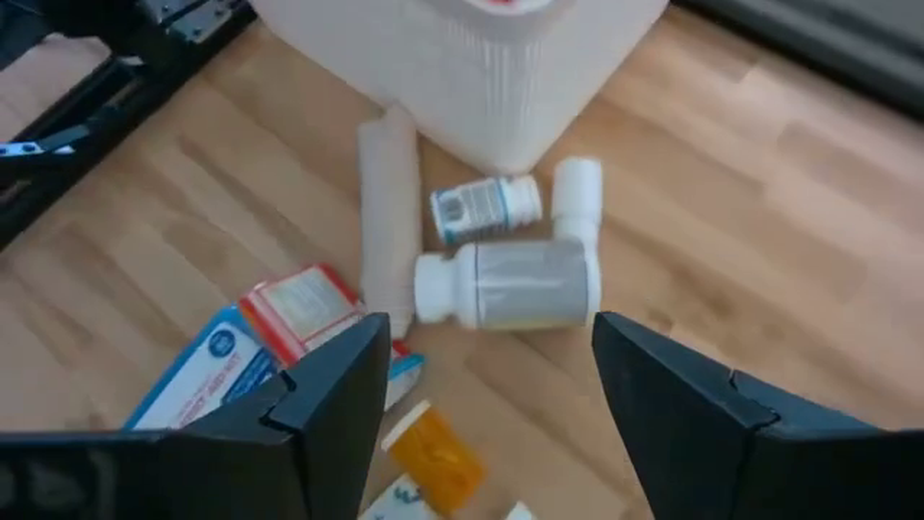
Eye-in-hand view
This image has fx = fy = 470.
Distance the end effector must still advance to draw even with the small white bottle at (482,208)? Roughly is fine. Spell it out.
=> Two hundred fifty-four millimetres.
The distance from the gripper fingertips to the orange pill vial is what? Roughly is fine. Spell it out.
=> Two hundred fifty-one millimetres.
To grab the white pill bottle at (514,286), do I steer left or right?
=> Right.
